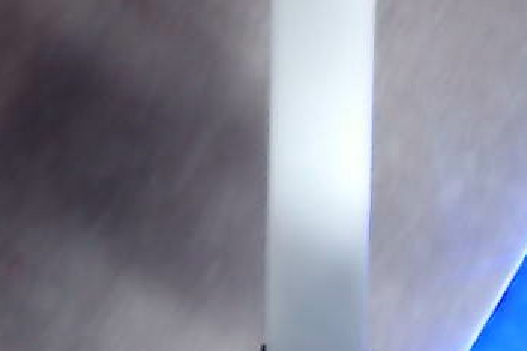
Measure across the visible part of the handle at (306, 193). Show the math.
Real size ≈ 1.6 cm
Edge pixels: (269, 192), (370, 195)
Size in pixels = sqrt((370 - 269)^2 + (195 - 192)^2) = 101 px
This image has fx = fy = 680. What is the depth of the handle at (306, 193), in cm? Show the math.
Depth = focal length * real size / size in pixels = 680 * 1.6 / 101 = 10.8 cm
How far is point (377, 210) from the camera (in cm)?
23.3
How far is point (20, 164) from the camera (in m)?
0.228
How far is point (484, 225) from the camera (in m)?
0.234
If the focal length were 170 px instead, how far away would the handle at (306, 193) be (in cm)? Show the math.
Depth = focal length * real size / size in pixels = 170 * 1.6 / 101 = 2.7 cm
